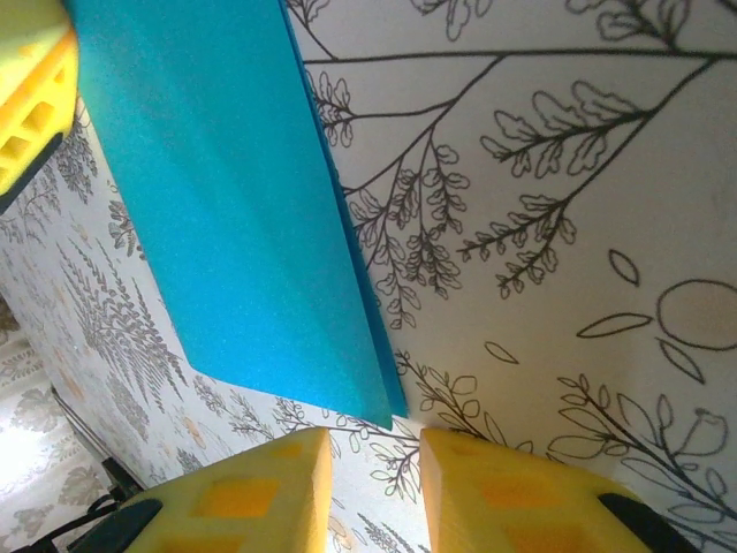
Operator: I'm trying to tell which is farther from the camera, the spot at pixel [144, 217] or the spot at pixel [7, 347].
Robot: The farther one is the spot at pixel [7, 347].
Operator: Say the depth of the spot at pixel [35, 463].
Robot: Around 62.3 cm.
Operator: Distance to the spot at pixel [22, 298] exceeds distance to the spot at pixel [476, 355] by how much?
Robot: by 34.7 cm
